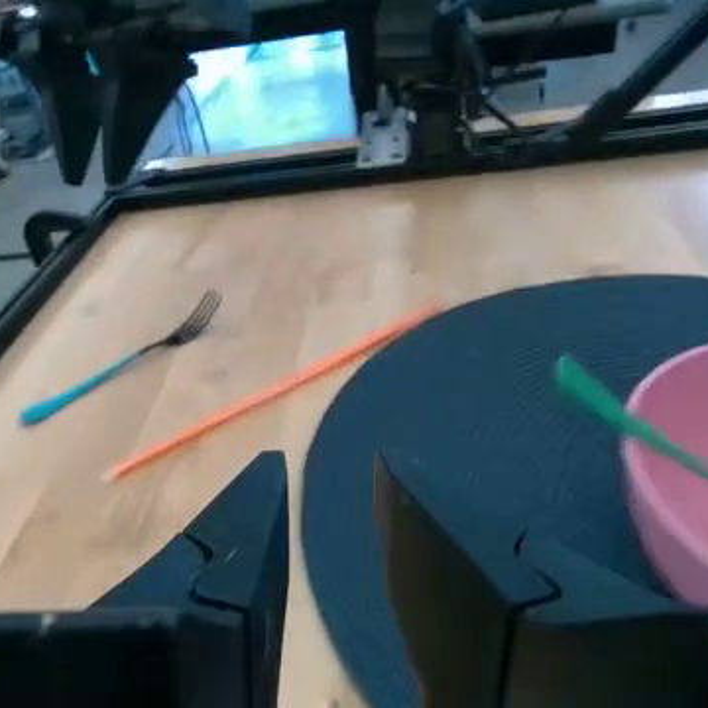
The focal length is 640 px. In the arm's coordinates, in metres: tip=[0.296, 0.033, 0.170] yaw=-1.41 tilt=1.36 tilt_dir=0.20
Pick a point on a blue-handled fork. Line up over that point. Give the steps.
Blue-handled fork: at (115, 364)
Spot straight below the gripper: below the picture
Error right in the picture: about -0.156 m
Error up in the picture: about 0.326 m
Picture right, in the arm's axes = (cos(yaw), sin(yaw)) = (cos(-1.41), sin(-1.41)) = (0.160, -0.987)
Picture up, in the arm's axes = (-sin(yaw), cos(yaw)) = (0.987, 0.160)
Move = error right * picture right + error up * picture up = -0.156 * (0.160, -0.987) + 0.326 * (0.987, 0.160) = (0.297, 0.206) m
Target = tip + move = (0.296, 0.033) + (0.297, 0.206) = (0.593, 0.239) m
Distance to move = sqrt(0.297^2 + 0.206^2) = 0.361 m
Lined up already (within 0.02 m)? 0.361 >= 0.02, so no
